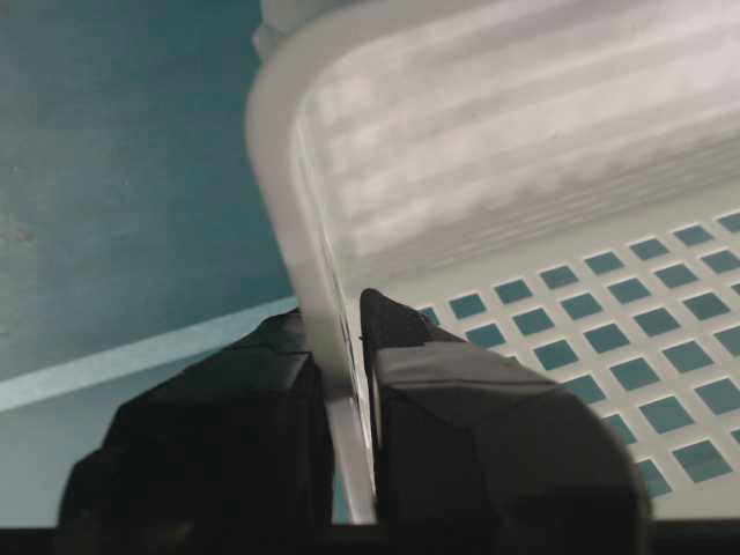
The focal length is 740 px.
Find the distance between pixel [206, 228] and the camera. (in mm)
About 258 millimeters

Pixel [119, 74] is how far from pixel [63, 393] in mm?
About 125 millimeters

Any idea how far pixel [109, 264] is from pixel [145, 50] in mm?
About 76 millimeters

